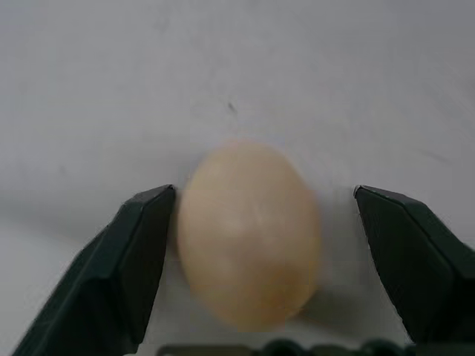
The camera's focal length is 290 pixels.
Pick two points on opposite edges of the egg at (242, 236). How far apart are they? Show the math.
Actual span ≈ 4.1 cm
Opposite edges: (177, 236), (319, 236)
Span in pixels = 319 - 177 = 142 px
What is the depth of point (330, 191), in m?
0.103
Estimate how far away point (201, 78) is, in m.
0.124
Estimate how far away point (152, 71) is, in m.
0.124
